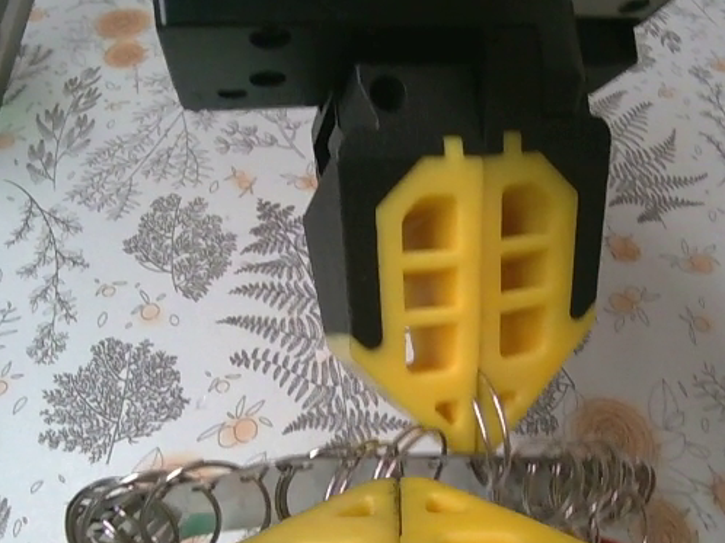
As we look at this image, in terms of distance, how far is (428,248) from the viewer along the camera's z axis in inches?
4.20

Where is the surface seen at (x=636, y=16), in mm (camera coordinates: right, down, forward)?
(61, -57, 124)

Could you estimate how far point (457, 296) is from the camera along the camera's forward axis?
0.343 ft

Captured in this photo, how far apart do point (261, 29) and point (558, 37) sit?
5.1 centimetres

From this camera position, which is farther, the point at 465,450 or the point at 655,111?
the point at 655,111

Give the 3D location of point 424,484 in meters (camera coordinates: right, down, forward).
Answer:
(0.010, 0.033, 0.086)

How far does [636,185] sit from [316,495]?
1.025ft

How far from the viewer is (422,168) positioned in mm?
97

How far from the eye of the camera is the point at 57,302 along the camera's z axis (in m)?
0.290

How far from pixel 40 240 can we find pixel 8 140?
0.294ft

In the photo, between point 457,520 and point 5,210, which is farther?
point 5,210

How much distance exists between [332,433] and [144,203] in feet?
0.573

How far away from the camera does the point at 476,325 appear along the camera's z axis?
0.348 feet

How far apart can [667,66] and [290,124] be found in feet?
0.956

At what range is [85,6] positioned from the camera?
1.473 ft

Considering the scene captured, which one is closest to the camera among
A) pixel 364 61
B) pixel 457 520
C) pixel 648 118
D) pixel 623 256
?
pixel 457 520

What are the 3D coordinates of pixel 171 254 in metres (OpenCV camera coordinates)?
(-0.102, -0.009, 0.309)

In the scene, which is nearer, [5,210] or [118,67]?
[5,210]

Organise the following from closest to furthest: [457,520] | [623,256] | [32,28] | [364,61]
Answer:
[457,520], [364,61], [623,256], [32,28]

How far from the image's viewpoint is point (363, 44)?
3.88 inches

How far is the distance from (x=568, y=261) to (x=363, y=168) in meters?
0.045

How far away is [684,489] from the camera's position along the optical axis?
0.237m

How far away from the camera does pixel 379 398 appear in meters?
0.261
